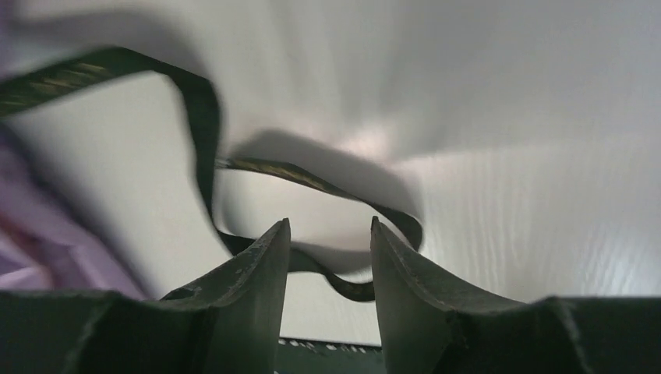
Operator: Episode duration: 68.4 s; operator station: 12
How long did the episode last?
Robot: The episode lasted 68.4 s.
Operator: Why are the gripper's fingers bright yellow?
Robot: The gripper's fingers are not yellow; they are black.
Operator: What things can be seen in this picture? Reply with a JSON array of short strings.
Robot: ["dark ribbon-like strip", "purple material", "pale surface", "two black gripper fingers", "dark strip with pale marks at the bottom edge"]
Operator: Quick sanity check: the spot at x=31, y=226 more than 0.3 m out from the camera? True or false?
Robot: false
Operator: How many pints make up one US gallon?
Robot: 8 pints
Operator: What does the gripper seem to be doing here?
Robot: It seems to be reaching for a dark ribbon-like strip lying on a pale surface.
